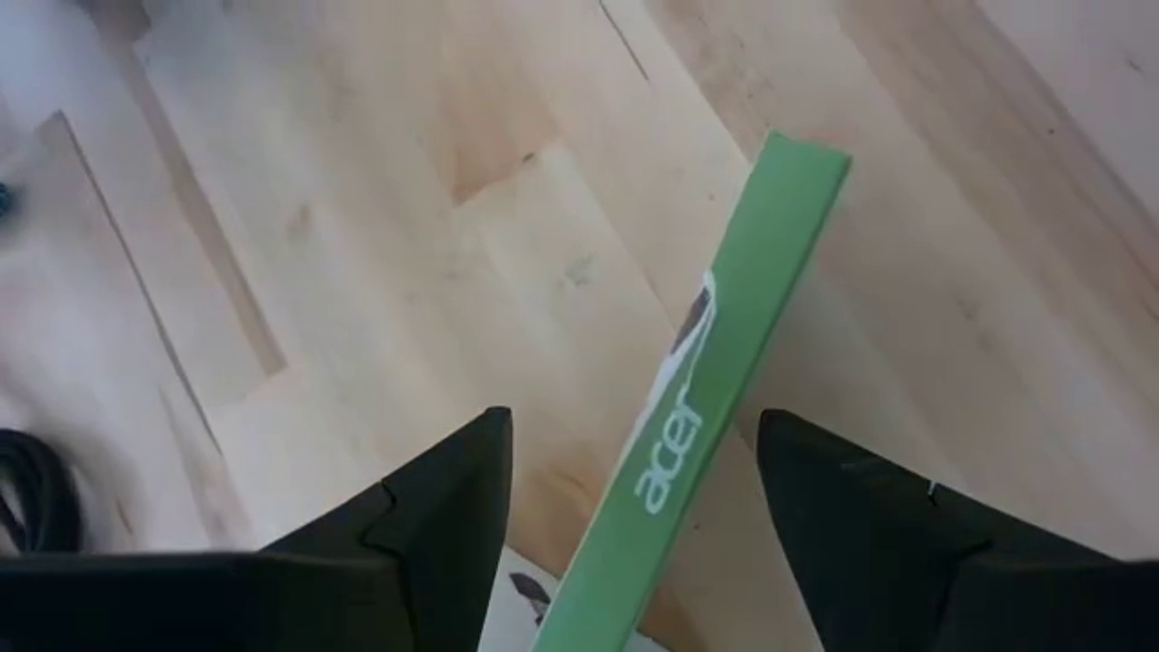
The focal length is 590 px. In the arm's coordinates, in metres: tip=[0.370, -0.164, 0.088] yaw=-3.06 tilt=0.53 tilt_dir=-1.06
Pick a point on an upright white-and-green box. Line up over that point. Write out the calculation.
Upright white-and-green box: at (716, 388)
Where the gripper would land: (638, 433)
Offset right in the image ~ 0.015 m
Offset up in the image ~ 0.008 m
Image right, in the arm's axes = (cos(yaw), sin(yaw)) = (cos(-3.06), sin(-3.06)) = (-0.997, -0.082)
Image up, in the arm's axes = (-sin(yaw), cos(yaw)) = (0.082, -0.997)
Move = offset right * image right + offset up * image up = 0.015 * (-0.997, -0.082) + 0.008 * (0.082, -0.997) = (-0.014, -0.009) m
Target = tip + move = (0.370, -0.164) + (-0.014, -0.009) = (0.356, -0.173) m
Distance to move = sqrt((-0.014)**2 + (-0.009)**2) = 0.017 m
Lined up already (within 0.02 m)? 0.017 < 0.02, so yes
